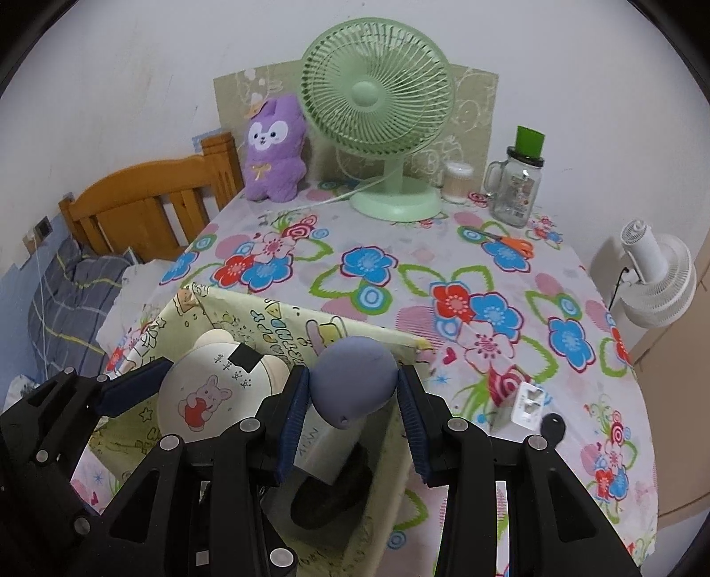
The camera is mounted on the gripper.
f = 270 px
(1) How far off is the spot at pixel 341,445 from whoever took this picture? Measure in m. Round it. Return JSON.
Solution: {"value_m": 0.16}
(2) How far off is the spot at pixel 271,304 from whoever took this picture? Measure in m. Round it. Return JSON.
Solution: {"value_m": 0.18}
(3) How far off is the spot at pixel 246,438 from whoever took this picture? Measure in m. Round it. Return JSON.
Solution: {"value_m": 0.07}
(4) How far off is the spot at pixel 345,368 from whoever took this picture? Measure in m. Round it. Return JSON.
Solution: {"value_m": 0.12}
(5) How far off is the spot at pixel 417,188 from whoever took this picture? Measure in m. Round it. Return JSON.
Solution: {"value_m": 0.48}
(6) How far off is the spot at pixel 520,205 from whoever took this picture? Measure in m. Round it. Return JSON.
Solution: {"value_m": 0.40}
